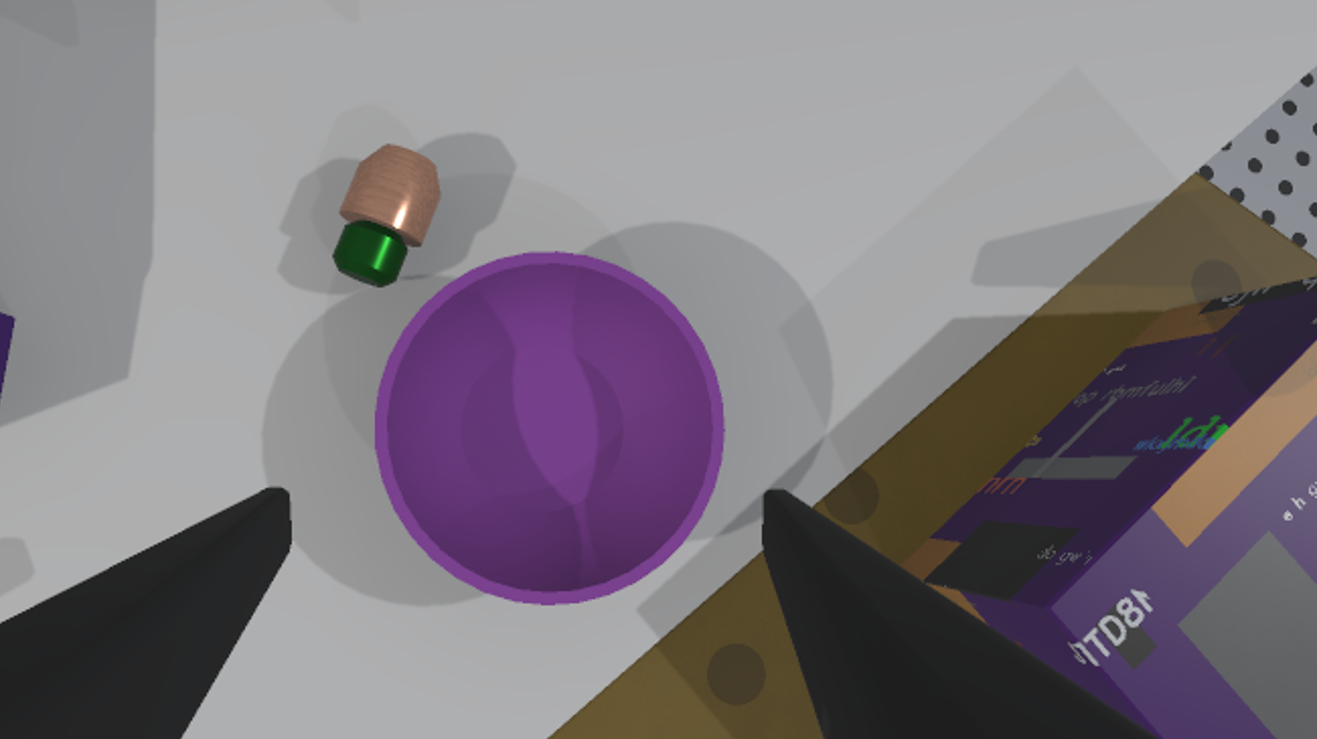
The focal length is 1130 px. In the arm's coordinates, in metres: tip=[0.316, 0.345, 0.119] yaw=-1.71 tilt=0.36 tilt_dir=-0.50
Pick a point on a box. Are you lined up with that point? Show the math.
Box: pixel (1228, 533)
Where the gripper would land: (487, 497)
Error right in the picture ~ 0.153 m
Error up in the picture ~ -0.005 m
Picture right, in the arm's axes = (cos(yaw), sin(yaw)) = (cos(-1.71), sin(-1.71)) = (-0.139, -0.990)
Picture up, in the arm's axes = (-sin(yaw), cos(yaw)) = (0.990, -0.139)
Move = error right * picture right + error up * picture up = 0.153 * (-0.139, -0.990) + (-0.005) * (0.990, -0.139) = (-0.026, -0.151) m
Goal = tip + move = (0.316, 0.345) + (-0.026, -0.151) = (0.290, 0.194) m
Distance to move = sqrt((-0.026)**2 + (-0.151)**2) = 0.153 m
Lined up (within 0.02 m)? 0.153 >= 0.02, so no
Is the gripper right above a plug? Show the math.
Plug: pixel (385, 213)
Where the gripper would land: (487, 497)
Error right in the picture ~ -0.027 m
Error up in the picture ~ 0.071 m
Picture right, in the arm's axes = (cos(yaw), sin(yaw)) = (cos(-1.71), sin(-1.71)) = (-0.139, -0.990)
Picture up, in the arm's axes = (-sin(yaw), cos(yaw)) = (0.990, -0.139)
Move = error right * picture right + error up * picture up = -0.027 * (-0.139, -0.990) + 0.071 * (0.990, -0.139) = (0.074, 0.017) m
Goal = tip + move = (0.316, 0.345) + (0.074, 0.017) = (0.390, 0.362) m
Distance to move = sqrt(0.074**2 + 0.017**2) = 0.076 m
Lined up (within 0.02 m)? 0.076 >= 0.02, so no
